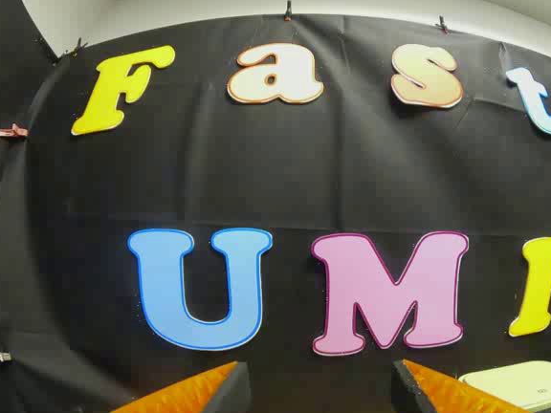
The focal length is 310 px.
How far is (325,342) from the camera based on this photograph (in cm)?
60.6

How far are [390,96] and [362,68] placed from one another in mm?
118

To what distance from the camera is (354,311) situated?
0.61 meters

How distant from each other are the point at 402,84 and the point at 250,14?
548 mm

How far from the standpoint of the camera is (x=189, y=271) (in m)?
0.65

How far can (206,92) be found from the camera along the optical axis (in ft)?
2.40

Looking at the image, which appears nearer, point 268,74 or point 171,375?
point 171,375

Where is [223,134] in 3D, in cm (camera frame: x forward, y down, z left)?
(70.7, -19.6, 12.7)

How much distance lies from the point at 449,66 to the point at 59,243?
4.043 feet

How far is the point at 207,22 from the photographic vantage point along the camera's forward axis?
78.2 centimetres

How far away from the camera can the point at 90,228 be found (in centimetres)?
69.0

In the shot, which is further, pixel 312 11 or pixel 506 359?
pixel 312 11

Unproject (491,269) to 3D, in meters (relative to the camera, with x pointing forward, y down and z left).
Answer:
(0.595, 0.166, -0.522)

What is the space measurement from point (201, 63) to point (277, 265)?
25.34 inches

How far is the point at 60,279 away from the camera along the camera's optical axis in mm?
672

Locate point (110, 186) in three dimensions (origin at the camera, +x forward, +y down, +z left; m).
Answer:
(0.705, -0.064, 0.426)

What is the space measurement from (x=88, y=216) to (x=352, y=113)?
0.73 metres

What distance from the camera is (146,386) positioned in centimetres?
61.9

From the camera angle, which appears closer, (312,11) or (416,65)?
(416,65)

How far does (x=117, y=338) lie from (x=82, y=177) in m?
0.49

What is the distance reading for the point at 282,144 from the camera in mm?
690
